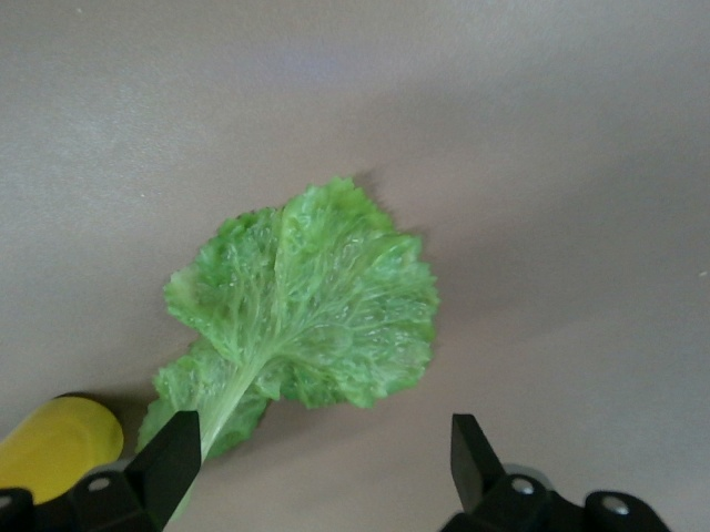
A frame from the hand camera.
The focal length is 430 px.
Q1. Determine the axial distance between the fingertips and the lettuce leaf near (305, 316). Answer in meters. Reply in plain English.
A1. 0.031 m in the pointing direction.

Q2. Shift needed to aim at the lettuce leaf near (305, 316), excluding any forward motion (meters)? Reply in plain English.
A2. Needs 0.012 m to the left and 0.035 m up to point at the lettuce leaf near (305, 316).

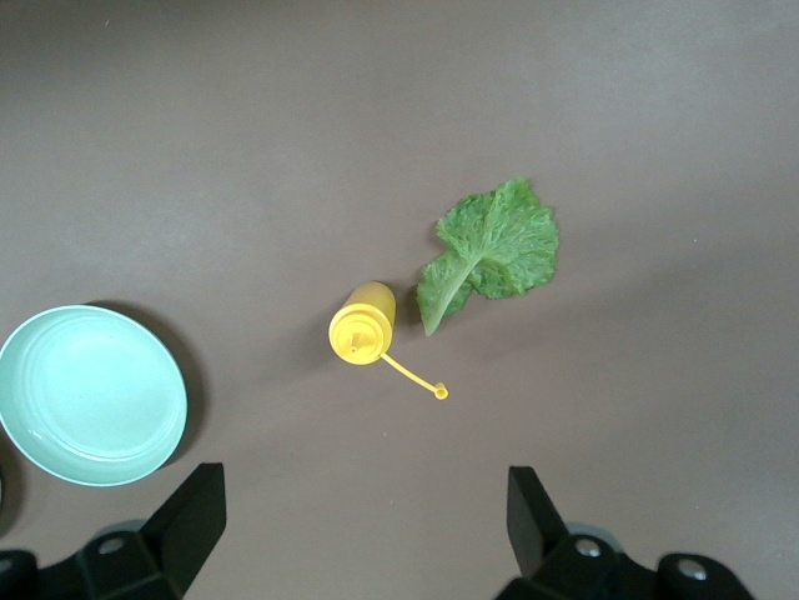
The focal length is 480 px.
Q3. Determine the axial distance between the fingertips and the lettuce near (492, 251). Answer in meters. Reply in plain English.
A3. 0.316 m in the pointing direction.

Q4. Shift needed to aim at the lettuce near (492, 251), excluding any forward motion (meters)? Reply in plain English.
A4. Needs 0.101 m to the right and 0.072 m up to point at the lettuce near (492, 251).

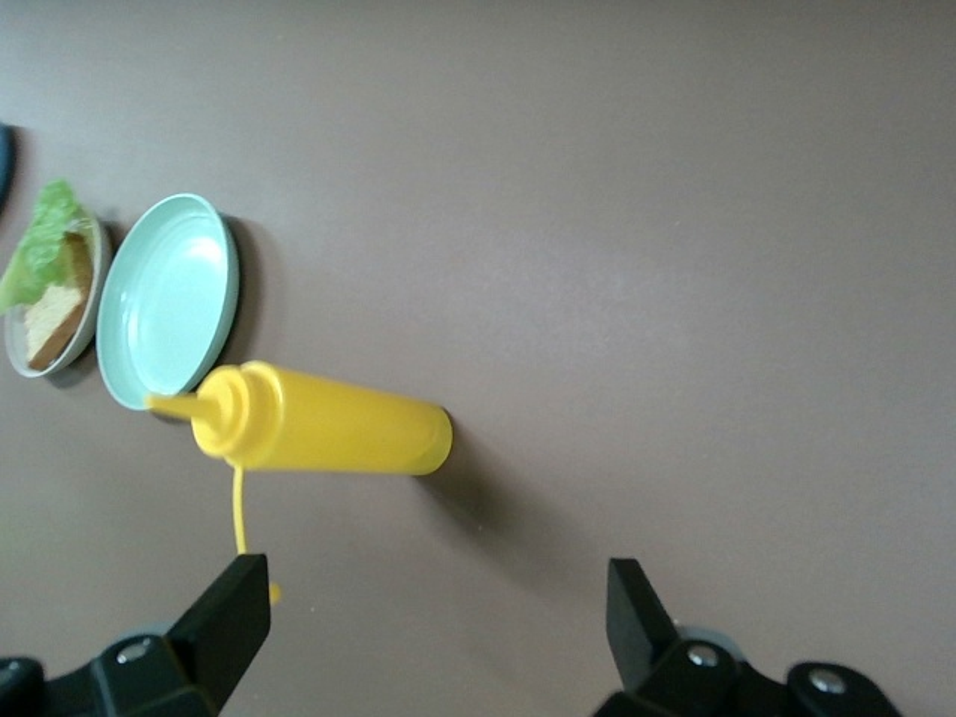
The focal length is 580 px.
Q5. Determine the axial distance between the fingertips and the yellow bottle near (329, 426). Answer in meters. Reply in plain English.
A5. 0.108 m in the pointing direction.

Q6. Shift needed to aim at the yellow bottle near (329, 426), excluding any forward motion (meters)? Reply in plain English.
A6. Needs 0.059 m to the left and 0.017 m up to point at the yellow bottle near (329, 426).

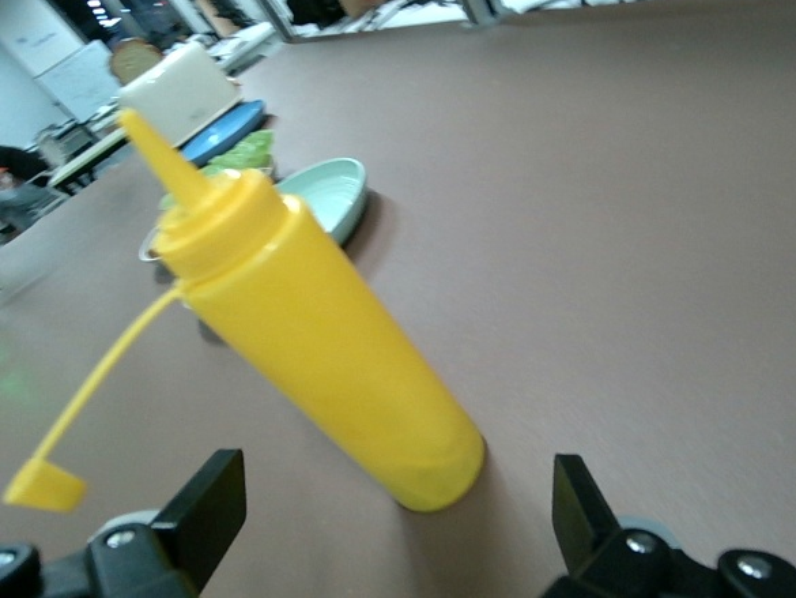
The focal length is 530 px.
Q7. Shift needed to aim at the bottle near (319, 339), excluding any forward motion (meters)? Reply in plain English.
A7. Needs 0.025 m to the left and 0.040 m up to point at the bottle near (319, 339).

